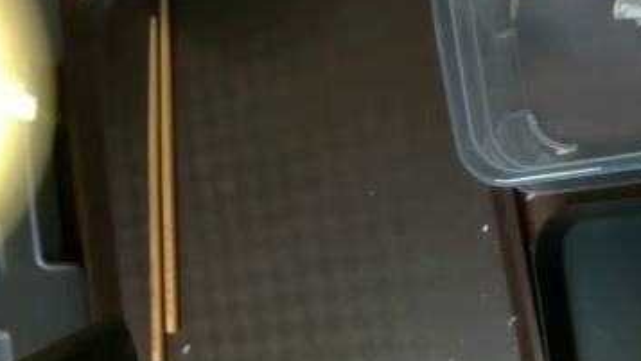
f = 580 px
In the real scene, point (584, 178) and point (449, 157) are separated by 0.08 metres, point to point.
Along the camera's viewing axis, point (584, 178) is 0.28 metres out.
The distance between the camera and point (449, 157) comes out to 0.33 metres.
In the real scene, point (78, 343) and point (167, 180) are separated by 0.34 metres, point to point.
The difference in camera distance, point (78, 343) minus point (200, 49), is -0.32 metres.
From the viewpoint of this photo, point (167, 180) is 0.42 metres away.
